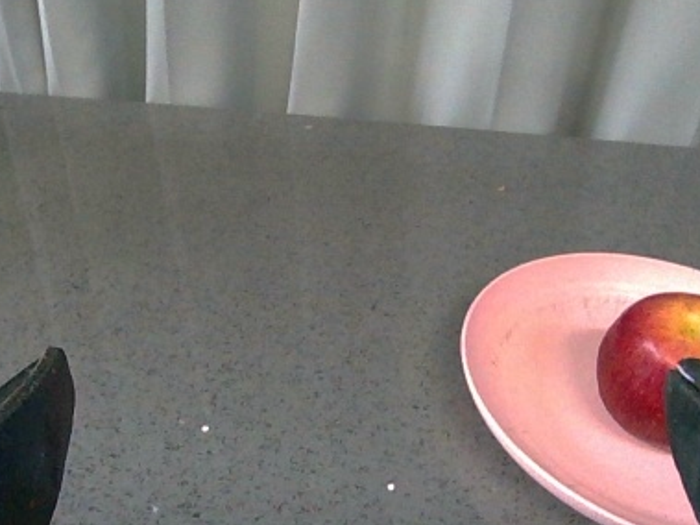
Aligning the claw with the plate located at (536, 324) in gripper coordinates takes 14.7 cm right and 22.2 cm down.
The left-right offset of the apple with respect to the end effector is 18.2 cm right.
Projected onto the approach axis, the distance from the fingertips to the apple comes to 21.8 cm.
